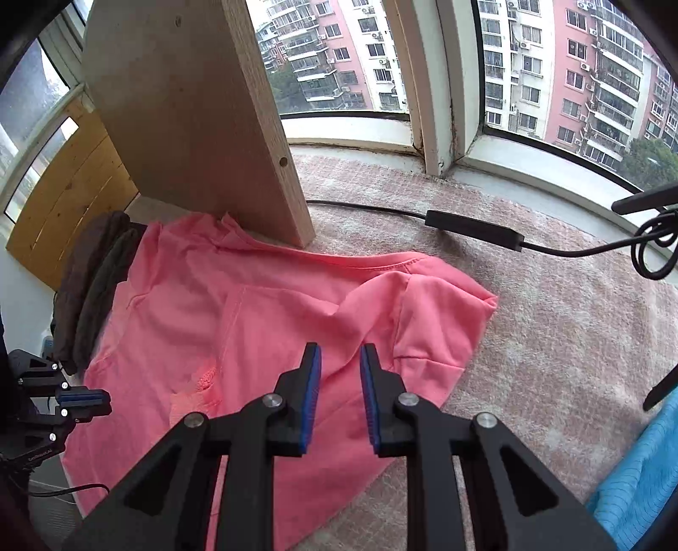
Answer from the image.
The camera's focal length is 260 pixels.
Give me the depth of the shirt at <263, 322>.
17.9 cm.

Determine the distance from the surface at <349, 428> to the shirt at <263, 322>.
9.4 cm.

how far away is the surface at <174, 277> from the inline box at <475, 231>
27.9 cm.

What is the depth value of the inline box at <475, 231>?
15.1 cm.

